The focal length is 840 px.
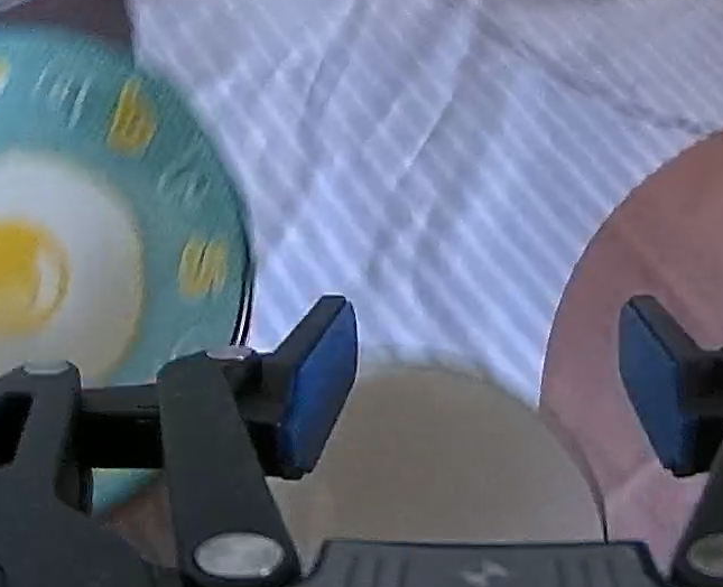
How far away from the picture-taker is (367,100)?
0.388 m

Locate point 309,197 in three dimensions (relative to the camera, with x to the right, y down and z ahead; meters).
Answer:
(-0.023, -0.042, 0.367)

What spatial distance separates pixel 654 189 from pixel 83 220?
25.9 cm

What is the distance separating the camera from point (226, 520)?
7.3 centimetres

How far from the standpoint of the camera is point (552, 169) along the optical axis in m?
0.383

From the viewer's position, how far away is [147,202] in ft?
1.084

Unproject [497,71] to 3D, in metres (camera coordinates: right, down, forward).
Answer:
(0.067, -0.110, 0.402)

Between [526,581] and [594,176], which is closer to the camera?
[526,581]

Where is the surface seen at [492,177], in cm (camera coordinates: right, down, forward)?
(6.0, -5.3, 37.9)

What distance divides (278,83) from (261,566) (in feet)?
1.127

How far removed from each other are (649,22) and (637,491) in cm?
25.4

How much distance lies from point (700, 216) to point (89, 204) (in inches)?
10.93

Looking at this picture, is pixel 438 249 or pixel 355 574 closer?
pixel 355 574

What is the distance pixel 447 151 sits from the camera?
1.252 feet

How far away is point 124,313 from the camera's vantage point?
1.041ft

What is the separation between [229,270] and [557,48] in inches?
8.55

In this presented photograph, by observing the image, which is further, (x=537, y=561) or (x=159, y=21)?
(x=159, y=21)

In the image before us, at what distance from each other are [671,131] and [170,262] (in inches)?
9.91

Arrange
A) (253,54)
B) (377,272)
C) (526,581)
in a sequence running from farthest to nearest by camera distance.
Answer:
(253,54) → (377,272) → (526,581)

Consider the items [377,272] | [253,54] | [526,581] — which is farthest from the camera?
[253,54]

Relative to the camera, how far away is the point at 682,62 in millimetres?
414

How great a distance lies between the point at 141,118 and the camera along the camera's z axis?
32.9cm

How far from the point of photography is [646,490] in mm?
330
